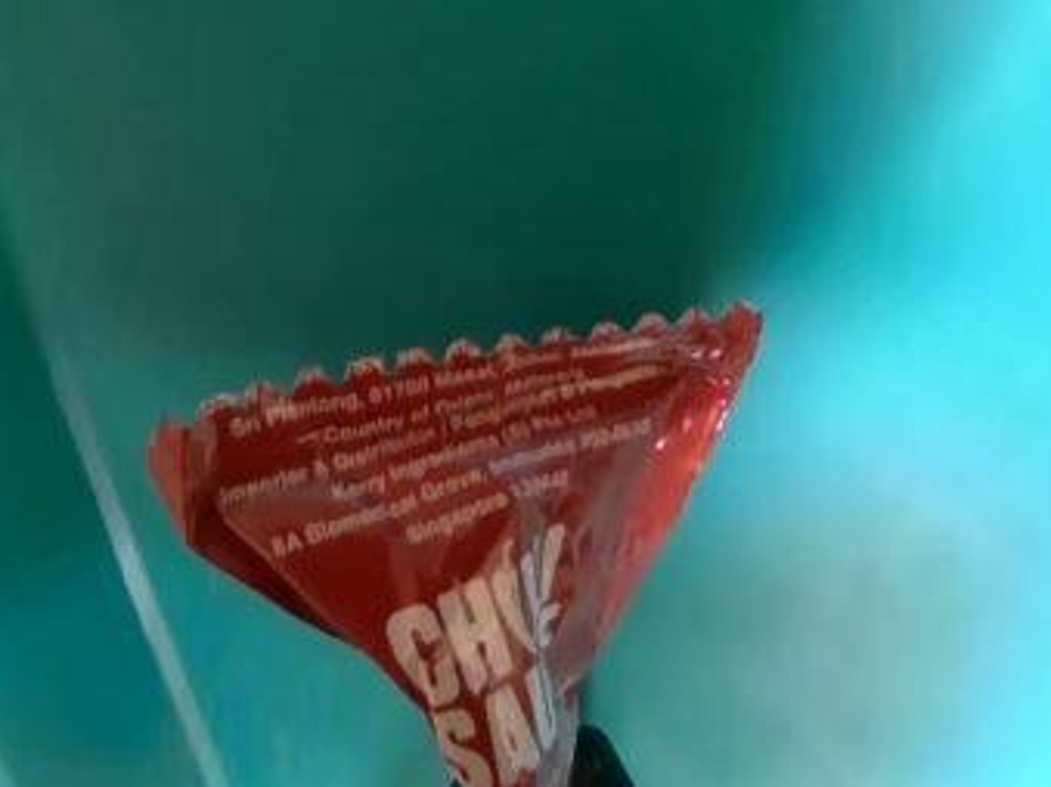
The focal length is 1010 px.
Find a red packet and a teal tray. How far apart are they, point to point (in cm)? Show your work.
Red packet: at (435, 497), depth ≈ 6.4 cm
Teal tray: at (91, 131), depth ≈ 7.7 cm
Offset in the image plane ≈ 3.9 cm
Depth offset = 7.7 - 6.4 = 1.3 cm
Total distance = sqrt(offset in the image plane^2 + depth offset^2) = sqrt(3.9^2 + 1.3^2) = 4.1 cm
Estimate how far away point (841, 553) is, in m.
0.090
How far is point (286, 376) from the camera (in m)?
0.085
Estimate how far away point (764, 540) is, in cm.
9.0
